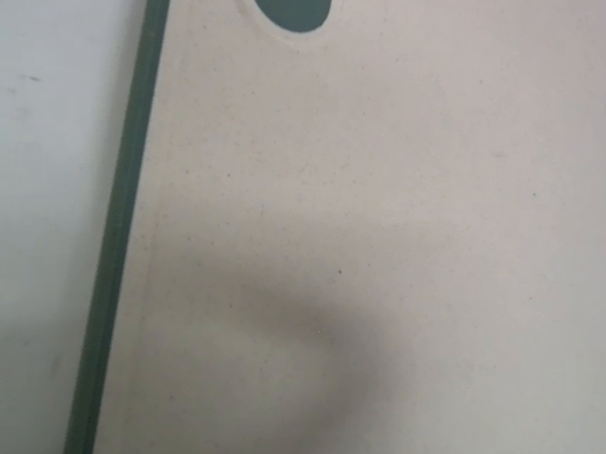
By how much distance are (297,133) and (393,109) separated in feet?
0.105

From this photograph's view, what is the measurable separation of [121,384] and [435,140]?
0.104 m

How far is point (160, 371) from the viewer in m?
0.100

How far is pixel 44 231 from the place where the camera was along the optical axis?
0.319 feet

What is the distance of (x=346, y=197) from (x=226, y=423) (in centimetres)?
6.0

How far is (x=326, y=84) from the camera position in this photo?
129 mm

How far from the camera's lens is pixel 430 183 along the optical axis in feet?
0.457

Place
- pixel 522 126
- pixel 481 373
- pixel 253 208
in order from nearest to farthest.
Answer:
1. pixel 253 208
2. pixel 481 373
3. pixel 522 126

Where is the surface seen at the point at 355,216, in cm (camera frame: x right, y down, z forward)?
(1.4, -0.3, 12.7)

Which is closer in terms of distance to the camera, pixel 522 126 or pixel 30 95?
pixel 30 95

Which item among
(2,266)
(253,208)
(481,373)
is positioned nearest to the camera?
(2,266)

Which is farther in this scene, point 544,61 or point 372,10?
point 544,61

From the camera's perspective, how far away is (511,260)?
149 mm

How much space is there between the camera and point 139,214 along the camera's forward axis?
10.4 cm

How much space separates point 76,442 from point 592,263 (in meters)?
0.162

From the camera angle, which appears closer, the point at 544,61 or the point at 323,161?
the point at 323,161

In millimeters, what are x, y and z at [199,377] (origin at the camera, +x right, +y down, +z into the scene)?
(-22, 31, 103)

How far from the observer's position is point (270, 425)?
108mm

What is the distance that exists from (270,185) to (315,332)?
0.116ft

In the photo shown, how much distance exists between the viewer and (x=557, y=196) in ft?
0.533

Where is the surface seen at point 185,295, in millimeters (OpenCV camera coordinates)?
(-26, 14, 104)

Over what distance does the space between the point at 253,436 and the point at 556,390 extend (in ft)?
0.324

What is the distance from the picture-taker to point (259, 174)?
0.117 m
